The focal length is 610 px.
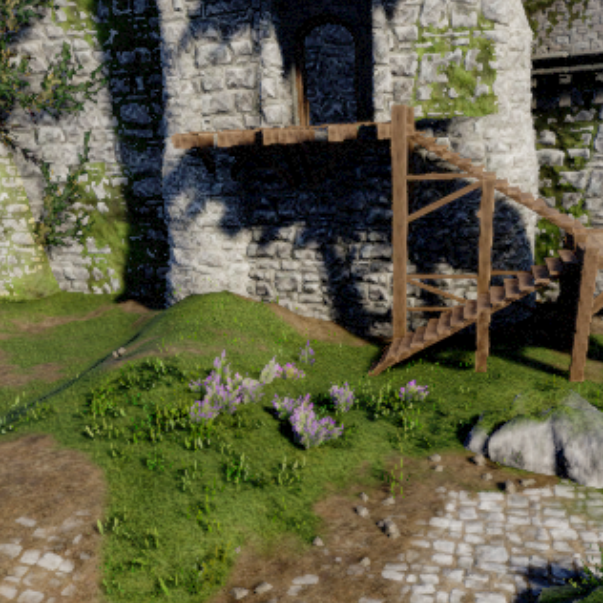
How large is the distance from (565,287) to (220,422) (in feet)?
37.0

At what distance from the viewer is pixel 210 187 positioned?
2033cm

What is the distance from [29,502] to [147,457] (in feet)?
7.33

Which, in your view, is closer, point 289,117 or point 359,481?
point 359,481

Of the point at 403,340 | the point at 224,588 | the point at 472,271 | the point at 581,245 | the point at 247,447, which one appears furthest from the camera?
the point at 472,271

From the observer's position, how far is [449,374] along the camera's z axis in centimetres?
1607

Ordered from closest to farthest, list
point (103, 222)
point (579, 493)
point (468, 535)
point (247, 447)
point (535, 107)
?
point (468, 535)
point (579, 493)
point (247, 447)
point (535, 107)
point (103, 222)

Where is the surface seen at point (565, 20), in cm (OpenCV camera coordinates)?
(747, -764, 1848)

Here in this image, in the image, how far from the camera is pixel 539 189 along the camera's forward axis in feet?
66.1

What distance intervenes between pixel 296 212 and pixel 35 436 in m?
11.0

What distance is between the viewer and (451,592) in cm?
820

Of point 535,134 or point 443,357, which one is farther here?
point 535,134

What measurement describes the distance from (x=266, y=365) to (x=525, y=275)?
723cm

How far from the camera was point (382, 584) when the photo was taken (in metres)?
8.49

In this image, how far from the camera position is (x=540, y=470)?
36.8ft

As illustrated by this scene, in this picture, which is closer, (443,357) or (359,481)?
(359,481)

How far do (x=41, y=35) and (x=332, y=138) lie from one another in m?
13.3

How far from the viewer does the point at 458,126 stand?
59.7ft

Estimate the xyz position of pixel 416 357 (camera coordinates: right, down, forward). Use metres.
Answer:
(3.37, 1.72, 17.54)

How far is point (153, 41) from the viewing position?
23.1m

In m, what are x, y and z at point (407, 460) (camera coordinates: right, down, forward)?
(2.18, 3.30, 12.03)

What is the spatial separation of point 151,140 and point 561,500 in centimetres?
1929

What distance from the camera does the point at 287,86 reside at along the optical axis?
20.0 m
